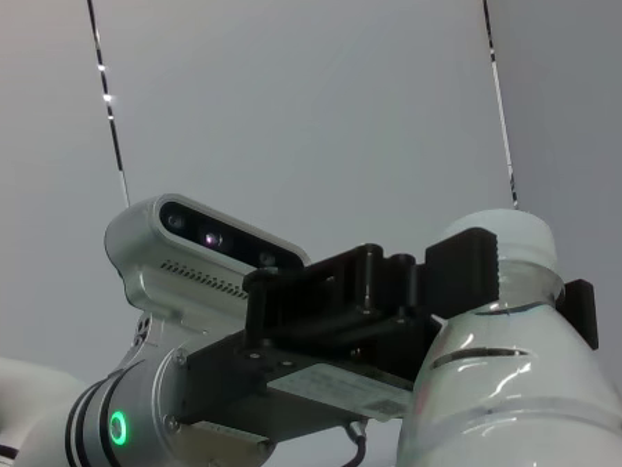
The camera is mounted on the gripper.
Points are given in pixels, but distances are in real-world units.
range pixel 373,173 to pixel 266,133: 11.5 cm.
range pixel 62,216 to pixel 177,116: 13.7 cm.
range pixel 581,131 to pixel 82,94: 44.6 cm.
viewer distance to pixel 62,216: 75.2 cm.
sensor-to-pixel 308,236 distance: 81.2 cm.
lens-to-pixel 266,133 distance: 80.2 cm.
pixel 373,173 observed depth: 83.1 cm.
